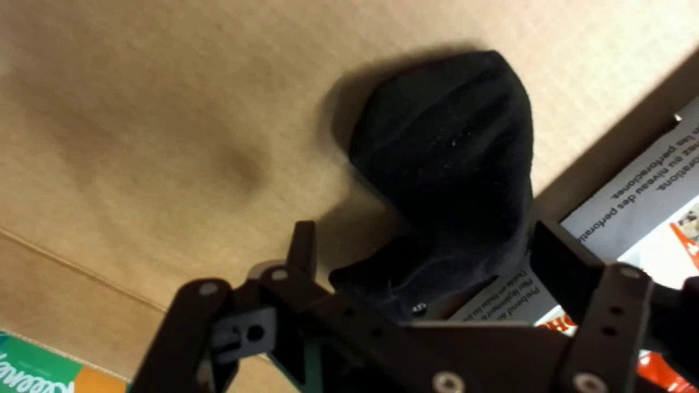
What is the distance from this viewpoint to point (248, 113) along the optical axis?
0.172 metres

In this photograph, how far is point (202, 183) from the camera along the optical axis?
0.605 ft

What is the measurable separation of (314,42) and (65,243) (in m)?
0.151

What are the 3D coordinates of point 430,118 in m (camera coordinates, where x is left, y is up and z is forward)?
(-0.032, 0.032, 0.163)

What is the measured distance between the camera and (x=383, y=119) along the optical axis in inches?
6.35

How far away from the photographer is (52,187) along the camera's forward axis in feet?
0.586

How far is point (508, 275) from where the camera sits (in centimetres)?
20.0

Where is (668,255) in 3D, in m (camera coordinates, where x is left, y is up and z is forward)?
(-0.145, -0.027, 0.184)

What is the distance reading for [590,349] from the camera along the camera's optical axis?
78mm

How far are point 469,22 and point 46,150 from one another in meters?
0.185

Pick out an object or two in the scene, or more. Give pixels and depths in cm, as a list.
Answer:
- sock (458, 137): 16.7 cm

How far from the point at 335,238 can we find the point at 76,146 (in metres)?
0.122

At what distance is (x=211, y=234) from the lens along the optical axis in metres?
0.196

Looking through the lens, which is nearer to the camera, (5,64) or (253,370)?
(5,64)

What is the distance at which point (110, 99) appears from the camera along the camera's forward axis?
16.4 centimetres

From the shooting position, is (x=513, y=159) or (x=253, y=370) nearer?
(x=513, y=159)

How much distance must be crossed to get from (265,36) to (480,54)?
86 mm

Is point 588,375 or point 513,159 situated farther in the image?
point 513,159
